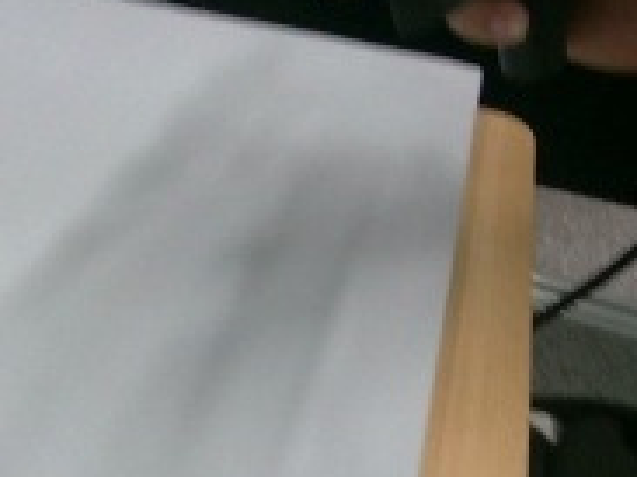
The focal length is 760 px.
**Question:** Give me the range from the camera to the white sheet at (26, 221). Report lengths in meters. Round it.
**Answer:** 0.31 meters

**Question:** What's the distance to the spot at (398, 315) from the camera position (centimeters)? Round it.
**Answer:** 30 centimeters

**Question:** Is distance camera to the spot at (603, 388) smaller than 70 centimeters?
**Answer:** no

